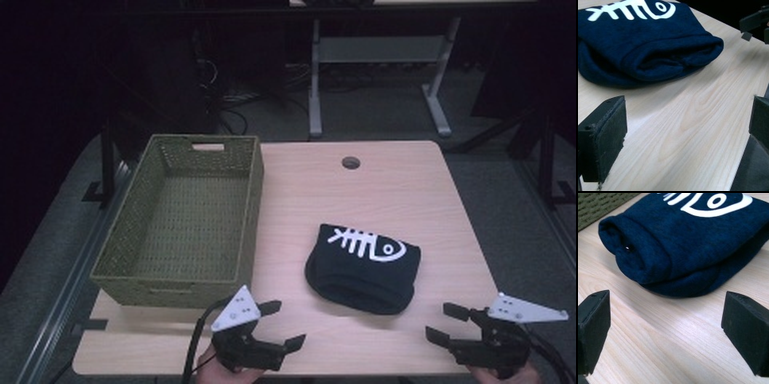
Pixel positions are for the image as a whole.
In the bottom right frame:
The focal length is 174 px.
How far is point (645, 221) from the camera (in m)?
0.217
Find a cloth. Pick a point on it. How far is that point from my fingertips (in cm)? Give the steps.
Where the fingertips would meet: at (663, 298), depth ≈ 11.2 cm
Cloth: at (696, 241), depth ≈ 16.8 cm
Forward = object depth − fingertip depth = 16.8 − 11.2 = 5.6 cm
Right of the fingertips ≈ 3.7 cm
Down from the fingertips ≈ -5.3 cm
Distance = √(forward² + right² + down²) = √(5.6² + 3.7² + (-5.3)²) = 8.6 cm
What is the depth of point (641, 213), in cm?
23.1
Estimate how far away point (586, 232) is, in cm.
36.1
